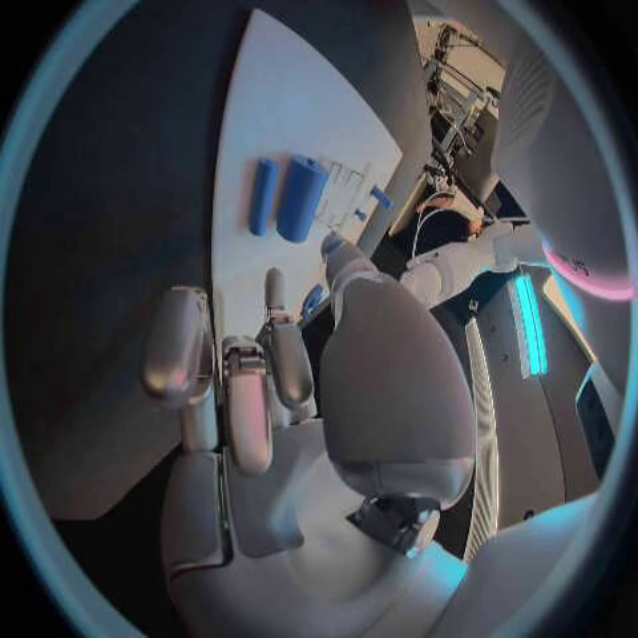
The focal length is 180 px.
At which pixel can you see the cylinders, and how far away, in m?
[303,197], 0.137 m

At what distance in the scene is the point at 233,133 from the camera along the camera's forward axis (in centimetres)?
8.1

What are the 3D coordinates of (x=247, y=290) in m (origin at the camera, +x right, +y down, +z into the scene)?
(-0.077, -0.025, 0.196)

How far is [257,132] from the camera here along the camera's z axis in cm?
9.2

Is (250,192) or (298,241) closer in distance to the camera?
(250,192)

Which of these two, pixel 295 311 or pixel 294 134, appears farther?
pixel 295 311

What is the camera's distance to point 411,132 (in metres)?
0.268

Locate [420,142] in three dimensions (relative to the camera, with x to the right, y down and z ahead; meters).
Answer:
(0.285, -0.378, 0.345)

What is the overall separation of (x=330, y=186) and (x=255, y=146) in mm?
100

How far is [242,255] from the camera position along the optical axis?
0.157 meters

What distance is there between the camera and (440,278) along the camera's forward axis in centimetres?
36.6

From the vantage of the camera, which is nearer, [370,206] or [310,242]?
[310,242]

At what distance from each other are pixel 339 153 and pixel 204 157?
0.146m

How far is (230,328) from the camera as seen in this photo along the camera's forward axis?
8.27 inches

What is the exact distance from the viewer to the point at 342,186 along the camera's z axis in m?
0.191

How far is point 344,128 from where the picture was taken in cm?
14.5

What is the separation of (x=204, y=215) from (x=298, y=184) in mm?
77

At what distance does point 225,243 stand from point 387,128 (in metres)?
0.264
